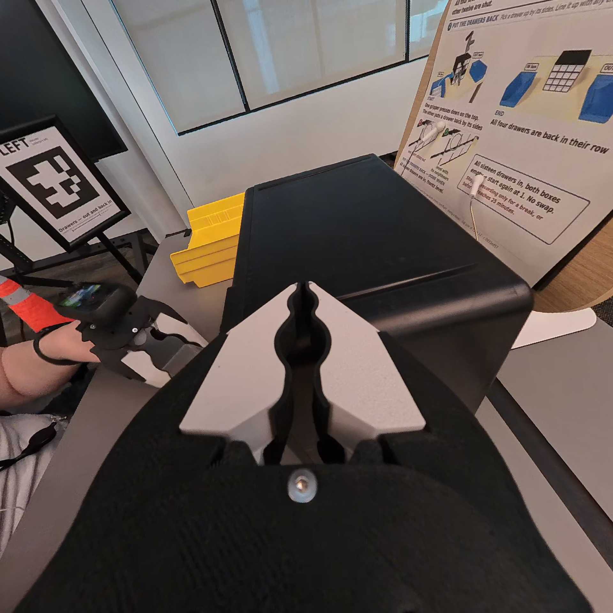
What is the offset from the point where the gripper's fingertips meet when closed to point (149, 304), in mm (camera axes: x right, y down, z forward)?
(-216, 10, 203)

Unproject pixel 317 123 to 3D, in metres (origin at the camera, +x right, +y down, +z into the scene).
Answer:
(0.108, -1.789, 2.518)

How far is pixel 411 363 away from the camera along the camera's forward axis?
0.08 metres

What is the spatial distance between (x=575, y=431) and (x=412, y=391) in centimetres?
30.8

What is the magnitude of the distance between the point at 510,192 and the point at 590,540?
28.8 centimetres

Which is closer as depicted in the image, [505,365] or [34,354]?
[505,365]

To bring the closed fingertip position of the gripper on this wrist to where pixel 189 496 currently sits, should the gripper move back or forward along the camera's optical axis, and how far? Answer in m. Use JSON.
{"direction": "back", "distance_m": 0.105}

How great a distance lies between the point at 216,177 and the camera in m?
2.68

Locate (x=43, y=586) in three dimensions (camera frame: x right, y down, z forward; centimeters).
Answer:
(-4.3, 4.5, 4.2)

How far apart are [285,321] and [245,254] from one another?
4.65 inches

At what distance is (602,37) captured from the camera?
0.17 m

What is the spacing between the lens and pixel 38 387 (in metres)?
0.41

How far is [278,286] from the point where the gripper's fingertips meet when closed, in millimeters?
20

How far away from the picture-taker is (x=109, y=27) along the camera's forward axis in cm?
192.8

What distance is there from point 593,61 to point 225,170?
295.8 cm

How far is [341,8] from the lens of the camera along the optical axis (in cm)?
210.2

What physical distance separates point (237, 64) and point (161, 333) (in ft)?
9.34

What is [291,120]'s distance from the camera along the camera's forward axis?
8.100 feet

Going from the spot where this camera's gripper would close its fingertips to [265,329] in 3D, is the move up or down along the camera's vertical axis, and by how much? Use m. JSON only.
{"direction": "down", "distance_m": 0.022}

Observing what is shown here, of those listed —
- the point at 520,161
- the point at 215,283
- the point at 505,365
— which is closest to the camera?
the point at 520,161

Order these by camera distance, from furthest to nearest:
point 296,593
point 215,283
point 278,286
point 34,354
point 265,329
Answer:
point 215,283 > point 34,354 > point 278,286 > point 265,329 > point 296,593

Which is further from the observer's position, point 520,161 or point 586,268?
point 520,161

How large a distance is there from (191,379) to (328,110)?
10.039 feet

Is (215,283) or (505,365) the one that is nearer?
(505,365)

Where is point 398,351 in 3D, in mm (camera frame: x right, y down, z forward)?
(32, 15, 88)

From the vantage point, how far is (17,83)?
40.48 inches

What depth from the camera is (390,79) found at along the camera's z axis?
238.7 centimetres
